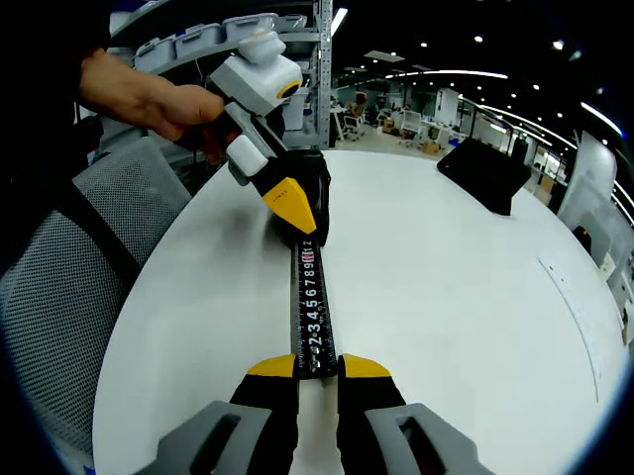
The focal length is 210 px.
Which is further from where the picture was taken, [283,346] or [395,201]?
[395,201]

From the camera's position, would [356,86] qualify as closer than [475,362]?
No

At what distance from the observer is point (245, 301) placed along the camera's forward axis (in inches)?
6.44

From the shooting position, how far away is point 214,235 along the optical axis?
232mm

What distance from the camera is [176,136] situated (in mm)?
151

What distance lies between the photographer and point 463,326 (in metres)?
0.144

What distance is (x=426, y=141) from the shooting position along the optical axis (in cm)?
359.1

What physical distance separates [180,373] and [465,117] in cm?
616.4

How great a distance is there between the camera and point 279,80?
0.422ft

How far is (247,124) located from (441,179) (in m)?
0.437

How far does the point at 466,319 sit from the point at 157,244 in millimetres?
382

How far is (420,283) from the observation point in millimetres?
181

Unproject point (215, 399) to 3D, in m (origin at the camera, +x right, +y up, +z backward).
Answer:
(-0.069, -0.098, -0.100)

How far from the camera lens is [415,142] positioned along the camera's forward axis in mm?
3721

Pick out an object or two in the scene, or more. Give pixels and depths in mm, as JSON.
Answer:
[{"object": "blade", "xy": [312, 308], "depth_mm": 137}]

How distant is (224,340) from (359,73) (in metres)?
6.202

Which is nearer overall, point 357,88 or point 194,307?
point 194,307

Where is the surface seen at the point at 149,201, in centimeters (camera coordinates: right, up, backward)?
(-25.5, 7.5, -23.0)
